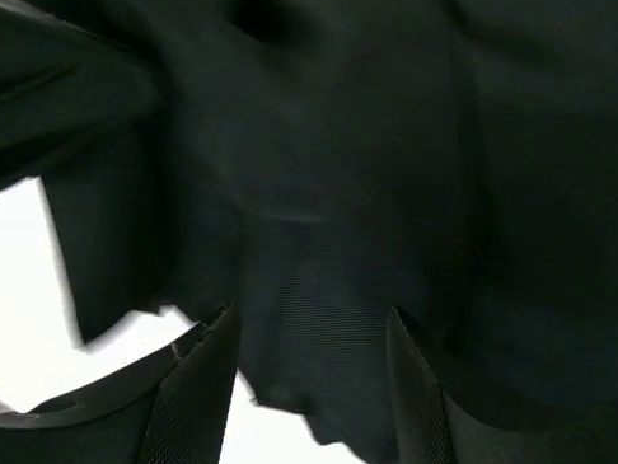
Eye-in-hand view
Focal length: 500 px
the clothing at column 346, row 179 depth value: 18.8 cm
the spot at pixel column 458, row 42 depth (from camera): 16.3 cm
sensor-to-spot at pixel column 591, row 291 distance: 17.0 cm
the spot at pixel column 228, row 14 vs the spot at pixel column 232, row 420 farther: the spot at pixel column 232, row 420
